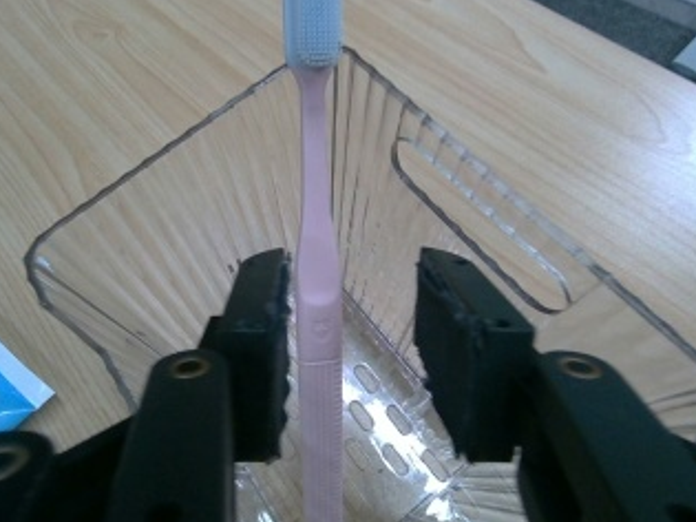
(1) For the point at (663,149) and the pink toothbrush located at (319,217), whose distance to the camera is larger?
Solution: The point at (663,149)
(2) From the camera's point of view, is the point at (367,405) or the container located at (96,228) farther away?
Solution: The point at (367,405)
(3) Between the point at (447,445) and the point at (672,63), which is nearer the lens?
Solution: The point at (447,445)
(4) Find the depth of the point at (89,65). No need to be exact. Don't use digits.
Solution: Twenty-seven centimetres
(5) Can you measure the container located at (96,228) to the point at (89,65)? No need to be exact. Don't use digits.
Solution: Twenty-two centimetres
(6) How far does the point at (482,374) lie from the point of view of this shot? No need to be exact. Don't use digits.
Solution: Eight centimetres
